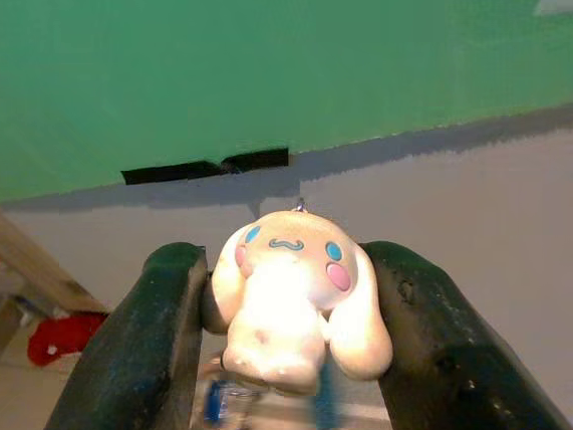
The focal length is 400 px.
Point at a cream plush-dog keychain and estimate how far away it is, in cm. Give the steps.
Position in the image: (293, 288)
Endpoints: (268, 214), (312, 392)
Span in the image = √((312 − 268)² + (392 − 214)²) = 183 px
Actual span ≈ 3.8 cm
Depth = focal length × actual span ÷ span in the image = 400 × 3.8 ÷ 183 = 8.3 cm
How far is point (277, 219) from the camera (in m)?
0.090
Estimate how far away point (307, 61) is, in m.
0.253
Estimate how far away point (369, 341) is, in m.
0.075
